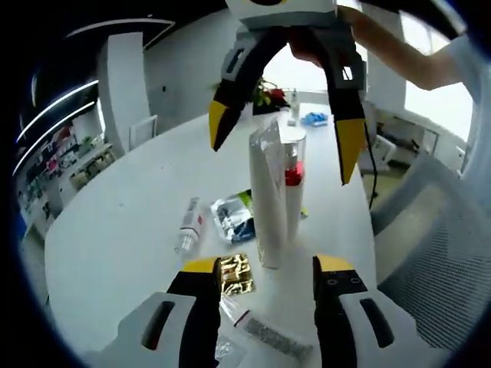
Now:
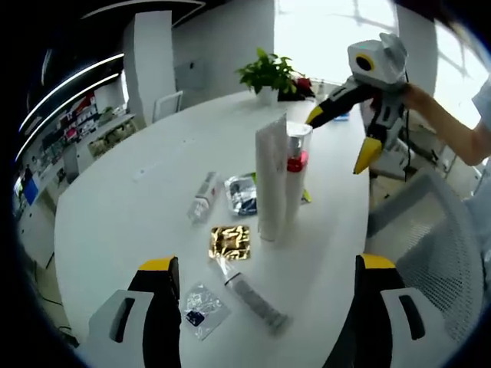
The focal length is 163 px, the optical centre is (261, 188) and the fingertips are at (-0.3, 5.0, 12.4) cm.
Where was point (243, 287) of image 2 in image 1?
[256, 325]
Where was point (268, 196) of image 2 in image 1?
[268, 216]
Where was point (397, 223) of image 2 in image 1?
[400, 221]
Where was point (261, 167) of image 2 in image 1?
[257, 182]
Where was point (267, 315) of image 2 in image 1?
[291, 350]
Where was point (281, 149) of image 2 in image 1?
[278, 159]
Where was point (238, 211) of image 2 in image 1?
[232, 239]
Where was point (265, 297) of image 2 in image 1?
[282, 330]
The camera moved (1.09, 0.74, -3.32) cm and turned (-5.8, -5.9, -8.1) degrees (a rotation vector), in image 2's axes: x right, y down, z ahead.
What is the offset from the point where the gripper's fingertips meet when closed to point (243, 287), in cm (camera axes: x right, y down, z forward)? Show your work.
In image 1: (256, 325)
Lens distortion: too large to triangulate
Estimated depth ~ 17.0 cm
Right of the camera ~ -2.2 cm
Down from the camera ~ 11.8 cm
From the fingertips = (right, down, depth) - fingertips = (-2.2, 11.8, 17.0) - (-0.3, 5.0, 12.4) = (-1.9, 6.8, 4.6) cm
Is that point where the fingertips would close? no
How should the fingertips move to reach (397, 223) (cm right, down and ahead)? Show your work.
In image 1: (400, 221)
Lens distortion: too large to triangulate
Estimated depth ~ 21.5 cm
Right of the camera ~ 24.8 cm
Down from the camera ~ 6.3 cm
From the fingertips = (right, down, depth) - fingertips = (24.8, 6.3, 21.5) - (-0.3, 5.0, 12.4) = (25.1, 1.3, 9.1) cm
Is that point where the fingertips would close? no
